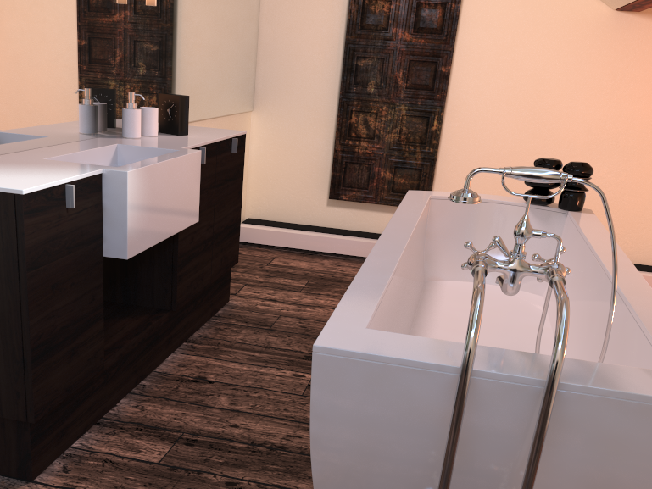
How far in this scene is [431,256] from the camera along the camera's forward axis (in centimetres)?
341

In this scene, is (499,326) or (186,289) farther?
(186,289)

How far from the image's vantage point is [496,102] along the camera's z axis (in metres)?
4.64

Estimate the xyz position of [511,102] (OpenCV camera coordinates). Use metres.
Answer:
(1.11, -0.84, 4.62)

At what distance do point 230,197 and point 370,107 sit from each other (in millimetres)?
1587

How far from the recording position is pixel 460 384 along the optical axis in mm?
1425

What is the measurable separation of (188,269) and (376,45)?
2.23 metres

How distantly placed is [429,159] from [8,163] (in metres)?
3.04

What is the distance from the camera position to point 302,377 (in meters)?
2.94

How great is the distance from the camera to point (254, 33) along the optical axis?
4.74m

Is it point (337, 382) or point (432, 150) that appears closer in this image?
point (337, 382)

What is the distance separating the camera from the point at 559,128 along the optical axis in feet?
15.1

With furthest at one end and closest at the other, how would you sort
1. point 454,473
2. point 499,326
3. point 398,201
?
1. point 398,201
2. point 499,326
3. point 454,473

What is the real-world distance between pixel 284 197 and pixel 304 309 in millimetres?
1450

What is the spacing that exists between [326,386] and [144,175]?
1.07 meters

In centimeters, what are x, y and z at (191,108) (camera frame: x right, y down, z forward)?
(-68, -68, 383)

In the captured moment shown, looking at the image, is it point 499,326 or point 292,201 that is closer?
point 499,326

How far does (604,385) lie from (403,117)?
3447mm

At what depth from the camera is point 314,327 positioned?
3.50 meters

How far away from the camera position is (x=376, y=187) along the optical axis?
15.9 feet

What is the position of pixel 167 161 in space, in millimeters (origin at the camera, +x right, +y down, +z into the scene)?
(-518, -271, 2461)

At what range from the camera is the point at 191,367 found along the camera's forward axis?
9.64 ft

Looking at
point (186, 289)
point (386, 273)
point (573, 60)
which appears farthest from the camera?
point (573, 60)
